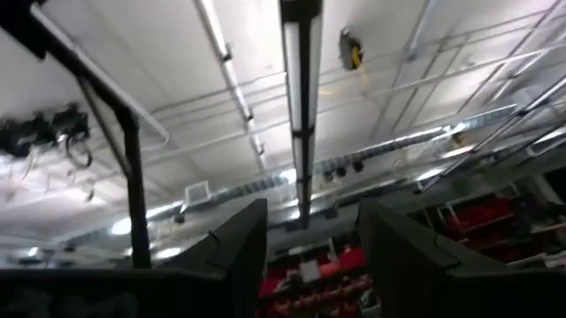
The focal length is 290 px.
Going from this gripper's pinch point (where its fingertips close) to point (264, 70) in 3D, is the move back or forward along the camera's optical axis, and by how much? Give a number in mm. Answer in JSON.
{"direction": "forward", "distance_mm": 1678}

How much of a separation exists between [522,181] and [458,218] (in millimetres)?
1180

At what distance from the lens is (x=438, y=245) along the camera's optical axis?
0.067 m

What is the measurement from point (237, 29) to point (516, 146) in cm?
548.4

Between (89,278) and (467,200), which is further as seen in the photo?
(467,200)

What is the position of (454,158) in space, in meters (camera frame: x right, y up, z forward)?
(2.891, 0.038, 4.846)

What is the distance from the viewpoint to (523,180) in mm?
4582

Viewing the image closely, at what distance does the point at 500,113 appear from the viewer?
166.36 inches

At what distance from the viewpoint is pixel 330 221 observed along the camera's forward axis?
17.200 ft

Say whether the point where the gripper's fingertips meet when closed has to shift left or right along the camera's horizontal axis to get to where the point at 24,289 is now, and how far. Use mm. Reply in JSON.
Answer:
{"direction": "left", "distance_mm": 43}

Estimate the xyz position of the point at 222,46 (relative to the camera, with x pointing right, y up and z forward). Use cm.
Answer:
(-32.9, 60.9, 151.7)

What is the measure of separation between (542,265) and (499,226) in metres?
2.731

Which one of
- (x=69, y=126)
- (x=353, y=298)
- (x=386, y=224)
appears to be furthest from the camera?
(x=353, y=298)

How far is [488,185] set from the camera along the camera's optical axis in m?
4.883

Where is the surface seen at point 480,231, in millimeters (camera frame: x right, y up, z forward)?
(3021, -1095, 4366)

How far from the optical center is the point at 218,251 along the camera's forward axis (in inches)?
2.55

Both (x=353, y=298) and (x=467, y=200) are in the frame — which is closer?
(x=353, y=298)

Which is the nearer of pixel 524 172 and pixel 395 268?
pixel 395 268

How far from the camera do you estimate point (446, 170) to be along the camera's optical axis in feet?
17.057

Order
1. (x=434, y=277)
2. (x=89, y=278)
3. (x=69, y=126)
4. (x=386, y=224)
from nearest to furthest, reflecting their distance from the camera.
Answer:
(x=89, y=278) → (x=434, y=277) → (x=386, y=224) → (x=69, y=126)

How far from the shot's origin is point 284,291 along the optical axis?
87.09 inches

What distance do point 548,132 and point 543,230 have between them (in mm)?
2044

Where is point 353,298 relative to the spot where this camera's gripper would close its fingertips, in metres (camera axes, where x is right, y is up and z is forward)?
(0.500, -1.000, 2.001)

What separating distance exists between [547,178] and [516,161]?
664 mm

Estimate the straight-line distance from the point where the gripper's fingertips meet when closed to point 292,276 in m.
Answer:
2.332

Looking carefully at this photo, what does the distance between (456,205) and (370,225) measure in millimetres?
5579

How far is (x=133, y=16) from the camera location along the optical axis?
1224mm
